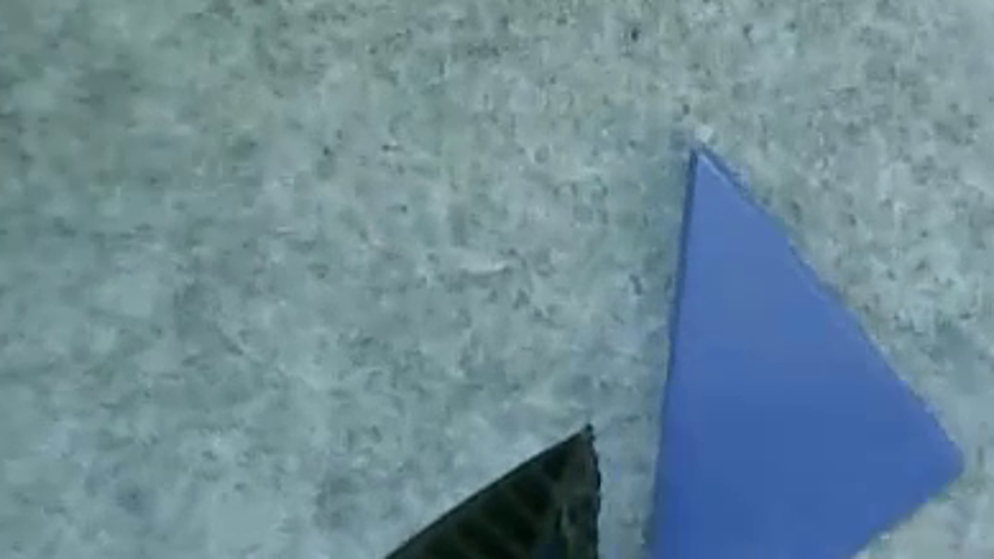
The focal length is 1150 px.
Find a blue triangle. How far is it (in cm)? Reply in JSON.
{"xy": [775, 424], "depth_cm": 13.7}
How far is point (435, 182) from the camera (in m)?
0.141
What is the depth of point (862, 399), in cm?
13.5
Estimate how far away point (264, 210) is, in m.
0.143
